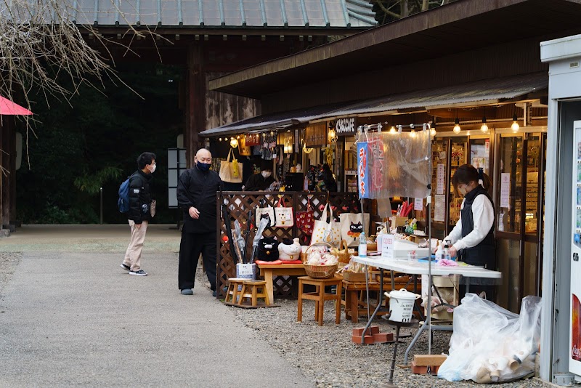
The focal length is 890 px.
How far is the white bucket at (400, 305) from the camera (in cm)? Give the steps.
Opposite edges: (384, 294), (419, 295)
Actual size ≈ 29.0 cm
Size in the image = √((419 - 384)² + (295 - 294)²) = 35 px
Depth = focal length · actual size / size in the image = 890 · 29.0 / 35 = 737.4 cm
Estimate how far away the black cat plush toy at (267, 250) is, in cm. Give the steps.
Opposite edges: (267, 237), (267, 261)
Actual size ≈ 31.6 cm
Size in the image = 261 - 237 = 24 px
Depth = focal length · actual size / size in the image = 890 · 31.6 / 24 = 1171.8 cm
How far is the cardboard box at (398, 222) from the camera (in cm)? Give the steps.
Opposite edges: (389, 219), (408, 219)
Actual size ≈ 23.7 cm
Size in the image = 408 - 389 = 19 px
Depth = focal length · actual size / size in the image = 890 · 23.7 / 19 = 1110.2 cm
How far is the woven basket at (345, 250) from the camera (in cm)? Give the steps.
Opposite edges: (345, 240), (340, 263)
Actual size ≈ 29.0 cm
Size in the image = √((345 - 340)² + (263 - 240)²) = 24 px
Depth = focal length · actual size / size in the image = 890 · 29.0 / 24 = 1075.4 cm
